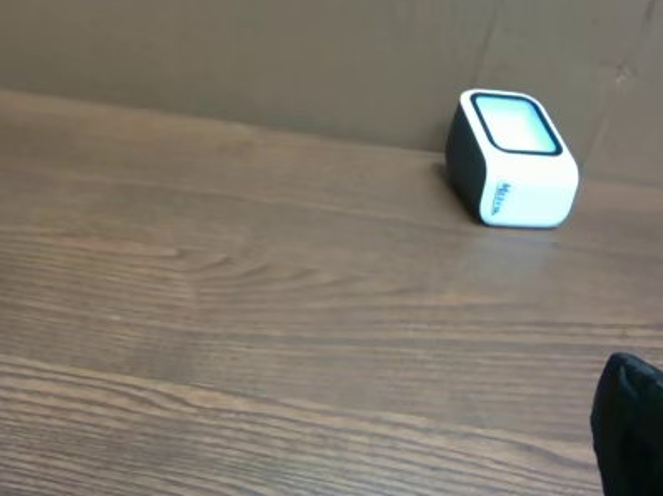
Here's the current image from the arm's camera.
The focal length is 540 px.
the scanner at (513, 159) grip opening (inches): 4.5
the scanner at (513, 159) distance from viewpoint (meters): 0.470
